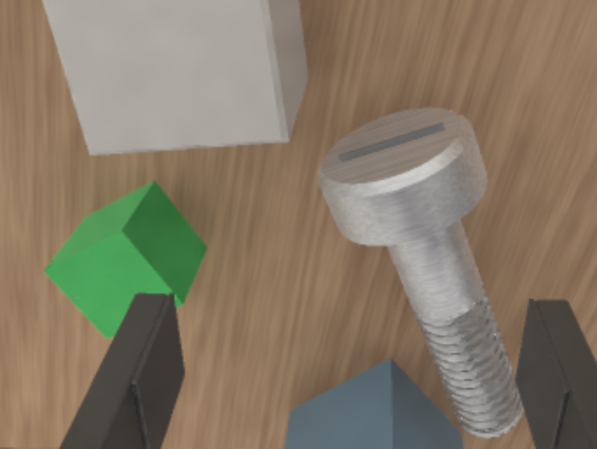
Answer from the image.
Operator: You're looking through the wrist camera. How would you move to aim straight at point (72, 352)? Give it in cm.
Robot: You'd go 9.1 cm to the left and 6.0 cm down.
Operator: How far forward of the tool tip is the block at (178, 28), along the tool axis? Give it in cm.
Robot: It's 1.4 cm.
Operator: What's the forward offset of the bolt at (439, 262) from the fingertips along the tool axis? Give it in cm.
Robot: Something like 2.5 cm.
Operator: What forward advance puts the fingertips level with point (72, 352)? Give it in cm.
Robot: I'd say 5.7 cm.
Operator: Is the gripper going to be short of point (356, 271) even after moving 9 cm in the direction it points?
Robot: no
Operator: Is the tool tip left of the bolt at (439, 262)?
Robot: yes
